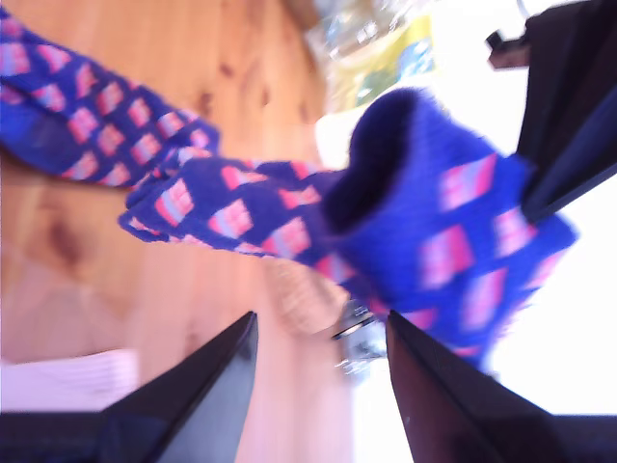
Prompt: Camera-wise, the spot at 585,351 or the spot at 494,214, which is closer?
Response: the spot at 494,214

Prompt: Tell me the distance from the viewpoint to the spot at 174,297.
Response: 0.346 metres

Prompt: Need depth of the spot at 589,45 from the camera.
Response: 0.159 metres

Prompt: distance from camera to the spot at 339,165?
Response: 0.736 metres

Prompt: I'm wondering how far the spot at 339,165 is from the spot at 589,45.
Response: 0.582 metres

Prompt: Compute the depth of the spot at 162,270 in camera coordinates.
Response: 0.339 metres

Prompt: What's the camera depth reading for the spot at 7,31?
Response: 0.229 metres

